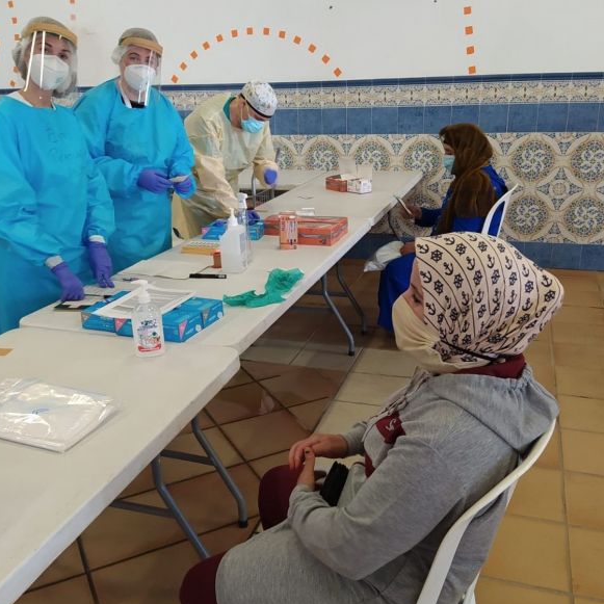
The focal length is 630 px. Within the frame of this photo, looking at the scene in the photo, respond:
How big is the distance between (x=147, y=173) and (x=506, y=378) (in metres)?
1.93

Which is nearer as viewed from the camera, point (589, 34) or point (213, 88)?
point (589, 34)

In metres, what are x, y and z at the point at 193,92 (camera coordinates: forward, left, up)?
(4.90, 0.84, 1.64)

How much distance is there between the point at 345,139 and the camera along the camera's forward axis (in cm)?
462

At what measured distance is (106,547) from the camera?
6.40 feet

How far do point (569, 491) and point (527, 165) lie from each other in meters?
2.69

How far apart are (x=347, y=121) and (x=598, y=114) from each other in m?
1.66

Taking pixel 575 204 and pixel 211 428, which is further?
pixel 575 204

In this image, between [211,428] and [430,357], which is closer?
[430,357]

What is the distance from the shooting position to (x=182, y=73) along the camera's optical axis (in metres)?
4.89

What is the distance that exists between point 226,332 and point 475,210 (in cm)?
172

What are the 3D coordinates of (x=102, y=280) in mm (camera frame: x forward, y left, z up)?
(2058, 657, 72)

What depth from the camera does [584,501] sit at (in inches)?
82.6

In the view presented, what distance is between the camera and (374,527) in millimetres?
952

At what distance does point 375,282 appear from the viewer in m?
4.42

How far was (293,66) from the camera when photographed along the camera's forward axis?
4562 mm

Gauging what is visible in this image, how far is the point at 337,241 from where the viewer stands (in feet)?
8.28

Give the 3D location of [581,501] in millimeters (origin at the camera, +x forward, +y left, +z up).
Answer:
(2097, -932, -666)

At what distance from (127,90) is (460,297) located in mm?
2021

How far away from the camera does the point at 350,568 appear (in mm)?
993

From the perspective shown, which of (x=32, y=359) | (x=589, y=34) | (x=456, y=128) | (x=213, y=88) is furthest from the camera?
(x=213, y=88)

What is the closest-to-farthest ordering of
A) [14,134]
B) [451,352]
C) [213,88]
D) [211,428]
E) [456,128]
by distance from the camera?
1. [451,352]
2. [14,134]
3. [211,428]
4. [456,128]
5. [213,88]

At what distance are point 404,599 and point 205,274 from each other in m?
1.33
